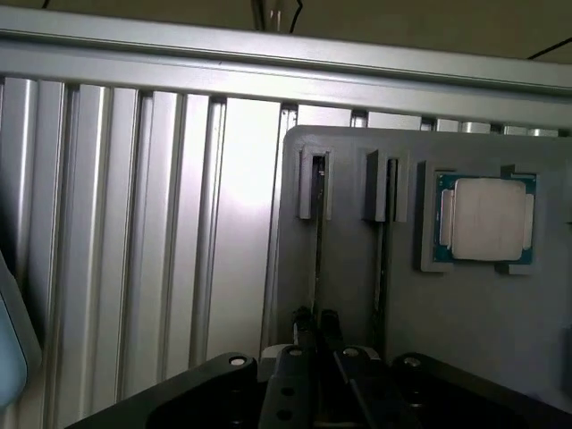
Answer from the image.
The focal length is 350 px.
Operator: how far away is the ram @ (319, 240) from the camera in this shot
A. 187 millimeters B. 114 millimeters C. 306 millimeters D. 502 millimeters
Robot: A
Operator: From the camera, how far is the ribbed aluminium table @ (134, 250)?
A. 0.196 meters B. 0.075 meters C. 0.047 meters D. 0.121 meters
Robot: A
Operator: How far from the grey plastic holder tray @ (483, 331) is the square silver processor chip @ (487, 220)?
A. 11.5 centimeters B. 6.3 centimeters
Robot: B
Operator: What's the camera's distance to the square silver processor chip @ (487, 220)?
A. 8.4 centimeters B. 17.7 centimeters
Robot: B
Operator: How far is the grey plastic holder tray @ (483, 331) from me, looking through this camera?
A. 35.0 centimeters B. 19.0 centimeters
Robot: B
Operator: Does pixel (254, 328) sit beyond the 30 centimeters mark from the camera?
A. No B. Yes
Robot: A
